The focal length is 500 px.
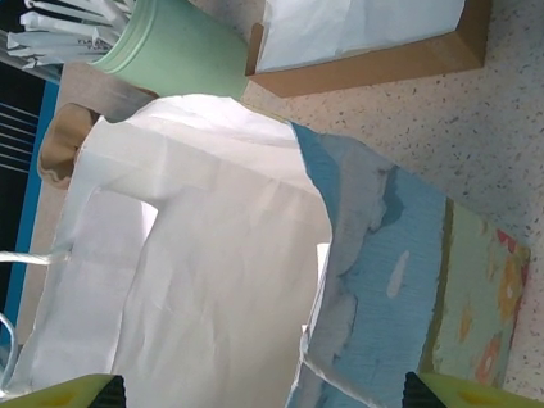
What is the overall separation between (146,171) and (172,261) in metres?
0.057

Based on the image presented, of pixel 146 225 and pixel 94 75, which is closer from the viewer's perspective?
pixel 146 225

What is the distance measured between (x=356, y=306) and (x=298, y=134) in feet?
0.212

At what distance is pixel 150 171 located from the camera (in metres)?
0.247

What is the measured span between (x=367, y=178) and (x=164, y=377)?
0.556 ft

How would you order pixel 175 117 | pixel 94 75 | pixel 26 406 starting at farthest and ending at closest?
pixel 94 75, pixel 175 117, pixel 26 406

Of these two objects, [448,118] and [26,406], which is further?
[448,118]

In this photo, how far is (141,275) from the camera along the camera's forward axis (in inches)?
10.34

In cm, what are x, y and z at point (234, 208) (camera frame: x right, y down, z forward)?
(-2.3, 0.3, 29.8)

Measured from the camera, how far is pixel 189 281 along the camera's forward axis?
28.5 cm

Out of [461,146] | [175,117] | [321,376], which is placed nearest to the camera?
[321,376]

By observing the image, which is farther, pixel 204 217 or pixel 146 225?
pixel 204 217

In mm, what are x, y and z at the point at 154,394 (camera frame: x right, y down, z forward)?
(-65, 105, 272)

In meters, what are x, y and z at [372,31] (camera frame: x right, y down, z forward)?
(0.081, -0.139, 0.407)

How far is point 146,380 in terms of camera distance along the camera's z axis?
268 mm

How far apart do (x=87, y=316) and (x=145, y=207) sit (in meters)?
0.061

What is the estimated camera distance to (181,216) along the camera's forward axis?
10.74 inches

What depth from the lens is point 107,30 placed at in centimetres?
51.0

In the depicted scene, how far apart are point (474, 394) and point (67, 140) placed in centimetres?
66.0

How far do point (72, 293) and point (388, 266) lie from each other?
0.479ft

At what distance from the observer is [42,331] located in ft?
0.749

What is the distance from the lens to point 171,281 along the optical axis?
10.89 inches

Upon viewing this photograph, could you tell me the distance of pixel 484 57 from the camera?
1.293 feet
